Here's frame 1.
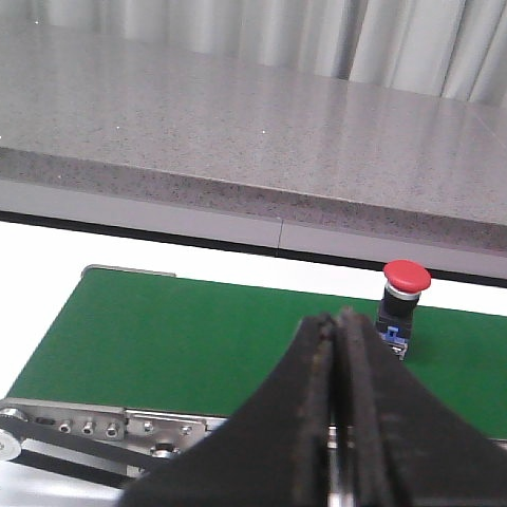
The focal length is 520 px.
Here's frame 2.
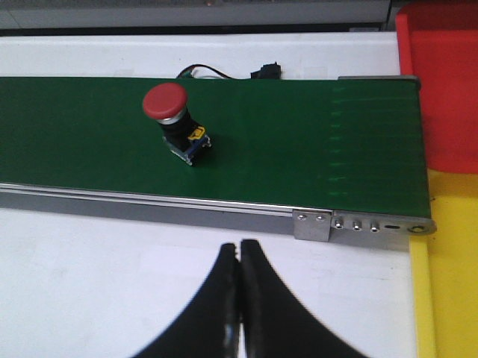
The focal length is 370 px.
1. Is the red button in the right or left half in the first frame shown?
Right
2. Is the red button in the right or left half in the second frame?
Left
